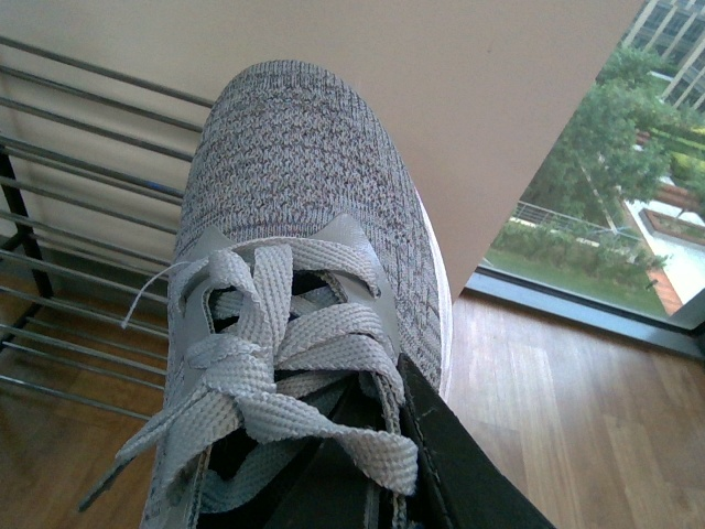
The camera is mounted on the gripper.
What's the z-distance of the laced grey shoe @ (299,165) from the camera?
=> about 0.133 m
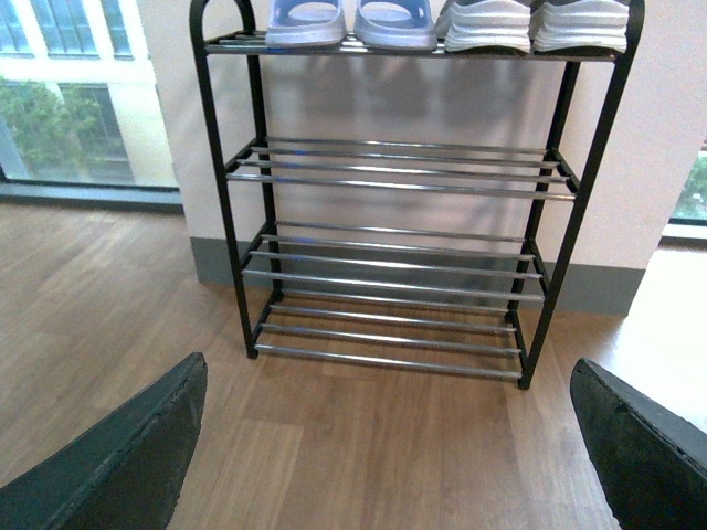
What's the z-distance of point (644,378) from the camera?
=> about 0.766 m
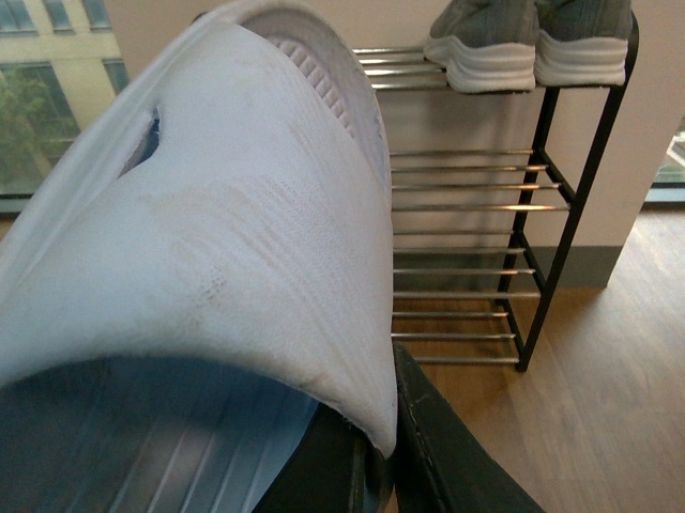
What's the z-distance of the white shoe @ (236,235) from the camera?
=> about 0.065 m
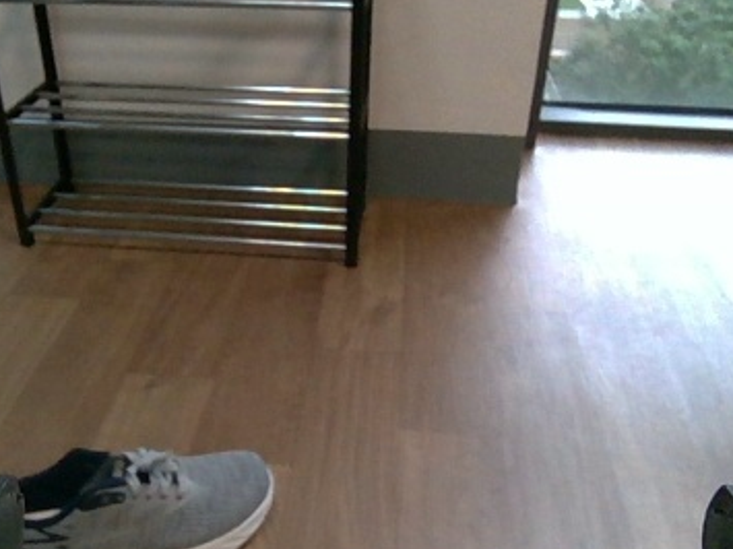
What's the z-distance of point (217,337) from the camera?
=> about 1.017 m
